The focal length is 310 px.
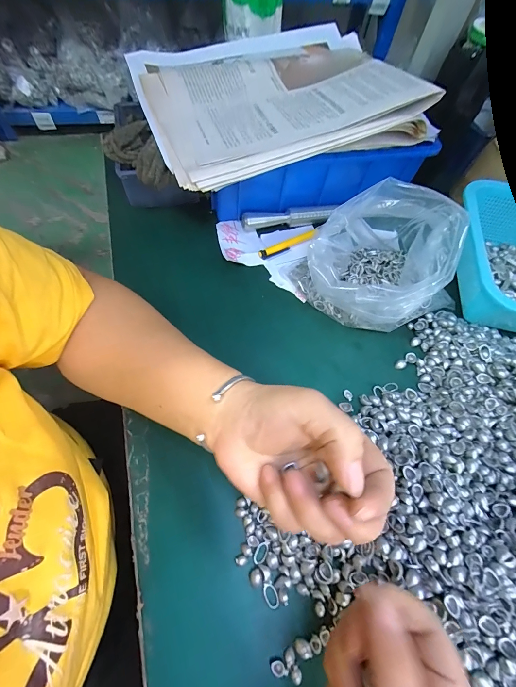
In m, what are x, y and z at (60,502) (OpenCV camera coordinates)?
(-0.126, 0.102, 0.195)

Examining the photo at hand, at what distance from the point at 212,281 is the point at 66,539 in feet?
0.986

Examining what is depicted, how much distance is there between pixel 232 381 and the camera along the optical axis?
20.5 cm

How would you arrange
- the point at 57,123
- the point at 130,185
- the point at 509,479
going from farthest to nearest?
the point at 57,123
the point at 130,185
the point at 509,479

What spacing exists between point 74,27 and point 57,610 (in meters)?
2.464

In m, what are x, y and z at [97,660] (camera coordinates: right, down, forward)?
(-0.144, 0.285, 0.274)

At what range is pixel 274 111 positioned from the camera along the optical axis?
0.334m

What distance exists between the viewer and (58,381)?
0.420 metres

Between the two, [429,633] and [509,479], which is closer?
[429,633]

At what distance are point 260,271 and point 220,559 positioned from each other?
0.289 meters

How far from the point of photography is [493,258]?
0.396m

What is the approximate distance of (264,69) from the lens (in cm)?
36.5

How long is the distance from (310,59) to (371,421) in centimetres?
44.2

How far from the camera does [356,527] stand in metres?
0.155

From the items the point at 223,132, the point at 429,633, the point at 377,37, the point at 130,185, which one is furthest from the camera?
the point at 377,37

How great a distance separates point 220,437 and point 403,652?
0.454 ft

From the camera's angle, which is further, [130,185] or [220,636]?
[130,185]

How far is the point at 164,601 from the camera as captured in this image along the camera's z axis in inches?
8.83

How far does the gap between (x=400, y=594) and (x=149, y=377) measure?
7.97 inches

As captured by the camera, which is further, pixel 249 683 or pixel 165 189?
pixel 165 189

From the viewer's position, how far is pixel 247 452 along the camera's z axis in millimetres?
186

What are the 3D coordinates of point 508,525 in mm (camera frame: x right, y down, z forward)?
(198, 144, 241)

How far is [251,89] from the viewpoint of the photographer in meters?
0.347
